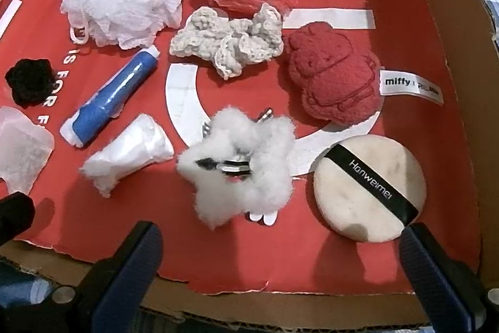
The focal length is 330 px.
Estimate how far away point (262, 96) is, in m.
0.194
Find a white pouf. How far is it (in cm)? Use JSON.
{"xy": [346, 187], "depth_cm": 15.3}
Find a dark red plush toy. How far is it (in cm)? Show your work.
Position in the image: (336, 77)
Edge pixels: (301, 87), (374, 55)
Size in the image = sqrt((374 - 301)^2 + (87 - 55)^2) = 80 px
Real size: about 4.2 cm
Distance = focal length * real size / size in the image = 330 * 4.2 / 80 = 17.3 cm
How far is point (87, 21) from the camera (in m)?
0.196
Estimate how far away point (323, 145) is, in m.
0.176
